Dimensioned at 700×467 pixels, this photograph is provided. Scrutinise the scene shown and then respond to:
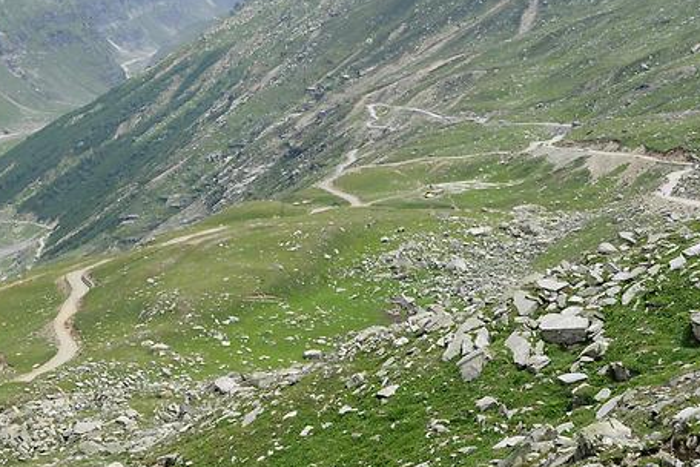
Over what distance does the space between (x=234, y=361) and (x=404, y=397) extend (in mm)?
37178

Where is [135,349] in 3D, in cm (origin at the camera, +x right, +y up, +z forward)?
(-2026, -1103, 7666)

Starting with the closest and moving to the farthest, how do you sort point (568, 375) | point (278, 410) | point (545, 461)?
point (545, 461)
point (568, 375)
point (278, 410)

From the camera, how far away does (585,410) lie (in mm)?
32433

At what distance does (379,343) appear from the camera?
50297 millimetres

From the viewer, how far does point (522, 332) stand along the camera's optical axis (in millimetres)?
39584

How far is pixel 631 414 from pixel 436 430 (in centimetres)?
857

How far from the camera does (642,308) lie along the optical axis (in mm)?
37449

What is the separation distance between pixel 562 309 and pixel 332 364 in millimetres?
15535

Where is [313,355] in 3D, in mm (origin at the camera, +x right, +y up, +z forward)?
(-2866, -9296, 63323)

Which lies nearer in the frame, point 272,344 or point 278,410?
point 278,410

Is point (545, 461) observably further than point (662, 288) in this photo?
No

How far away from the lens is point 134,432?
202 ft

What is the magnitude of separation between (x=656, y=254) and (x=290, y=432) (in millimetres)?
20534

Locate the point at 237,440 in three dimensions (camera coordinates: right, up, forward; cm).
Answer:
(-631, -1149, 4575)

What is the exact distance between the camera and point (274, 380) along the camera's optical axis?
5906 cm

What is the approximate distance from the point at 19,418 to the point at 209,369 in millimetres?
17210

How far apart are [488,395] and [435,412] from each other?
8.08 ft

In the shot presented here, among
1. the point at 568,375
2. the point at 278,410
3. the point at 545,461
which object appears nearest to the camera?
the point at 545,461

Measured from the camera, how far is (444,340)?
43.9 m

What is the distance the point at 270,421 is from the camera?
4598 cm

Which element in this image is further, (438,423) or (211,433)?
(211,433)

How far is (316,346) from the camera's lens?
76792mm
